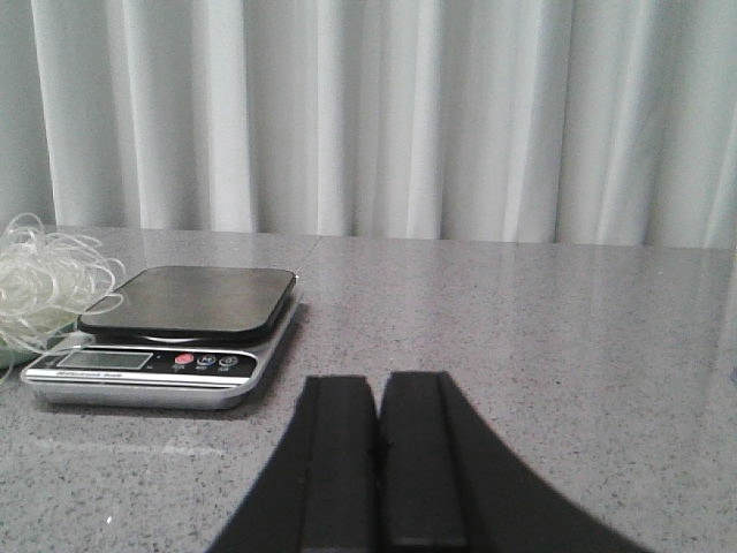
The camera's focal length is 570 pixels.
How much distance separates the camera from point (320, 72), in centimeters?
around 75.3 cm
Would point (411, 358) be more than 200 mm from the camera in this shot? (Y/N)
Y
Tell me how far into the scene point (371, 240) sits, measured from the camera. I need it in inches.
around 31.3 in
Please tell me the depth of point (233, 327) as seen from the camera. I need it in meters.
around 0.390 m
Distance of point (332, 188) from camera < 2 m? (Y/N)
Y
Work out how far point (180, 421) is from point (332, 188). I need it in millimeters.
around 505 mm
